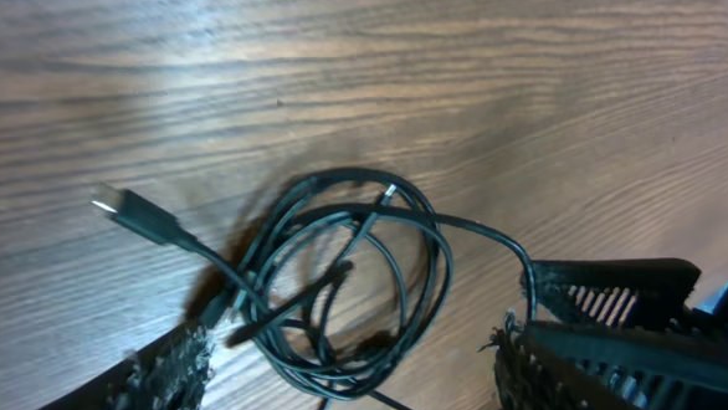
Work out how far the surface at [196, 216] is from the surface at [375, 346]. 6.4 inches.
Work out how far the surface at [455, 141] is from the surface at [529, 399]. 8.2 inches.
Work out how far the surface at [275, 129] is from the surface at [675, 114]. 16.6 inches.
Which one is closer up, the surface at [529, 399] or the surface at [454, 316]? The surface at [529, 399].
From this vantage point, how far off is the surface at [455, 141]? 10.7 inches.
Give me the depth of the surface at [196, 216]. 7.9 inches.
